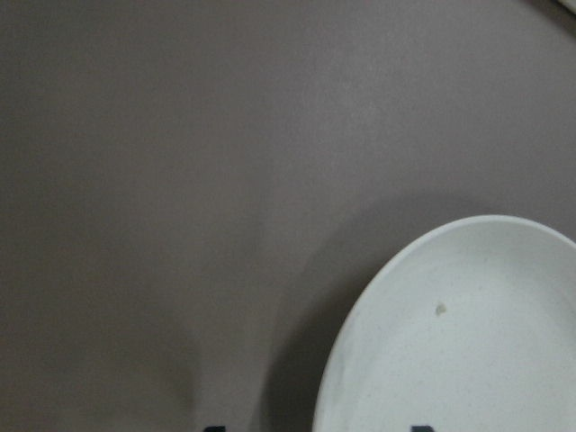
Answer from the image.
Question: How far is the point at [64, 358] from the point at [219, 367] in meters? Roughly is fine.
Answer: ~0.06 meters

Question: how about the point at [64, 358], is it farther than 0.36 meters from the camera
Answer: No

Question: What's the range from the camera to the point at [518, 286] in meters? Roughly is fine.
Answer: ~0.22 meters

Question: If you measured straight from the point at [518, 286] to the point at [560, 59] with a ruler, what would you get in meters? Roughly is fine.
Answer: ~0.16 meters

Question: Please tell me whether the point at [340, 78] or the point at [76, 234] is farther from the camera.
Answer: The point at [340, 78]

